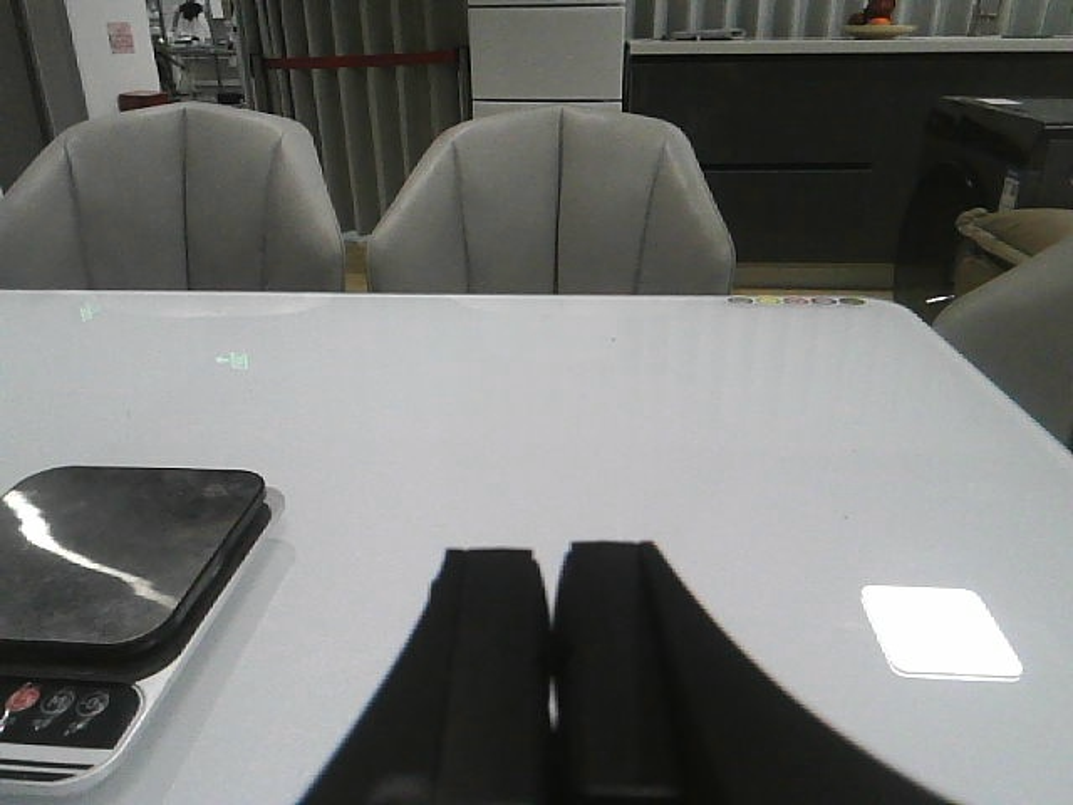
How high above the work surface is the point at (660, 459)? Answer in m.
0.000 m
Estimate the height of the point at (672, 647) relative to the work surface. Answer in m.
0.202 m
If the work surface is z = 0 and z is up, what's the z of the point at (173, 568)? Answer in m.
0.038 m
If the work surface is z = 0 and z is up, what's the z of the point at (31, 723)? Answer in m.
0.024 m
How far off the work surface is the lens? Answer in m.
0.265 m
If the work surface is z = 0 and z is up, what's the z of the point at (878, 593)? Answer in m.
0.000 m
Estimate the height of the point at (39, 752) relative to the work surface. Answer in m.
0.024 m
